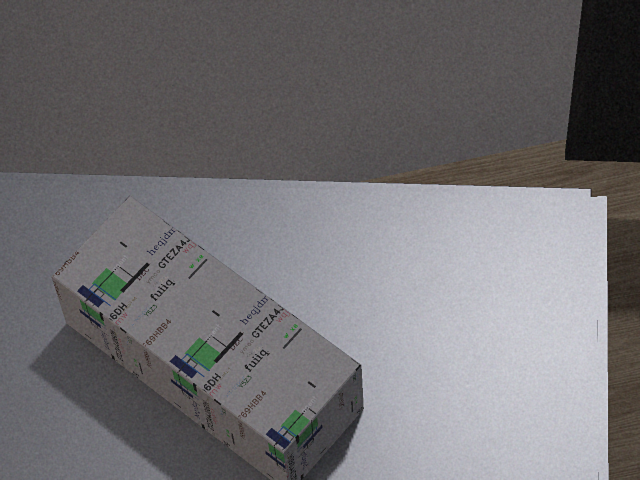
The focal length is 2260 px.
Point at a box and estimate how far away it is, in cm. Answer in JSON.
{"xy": [210, 342], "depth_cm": 147.4}
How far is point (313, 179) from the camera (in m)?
3.02
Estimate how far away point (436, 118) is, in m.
3.05
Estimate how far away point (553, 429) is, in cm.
151.6
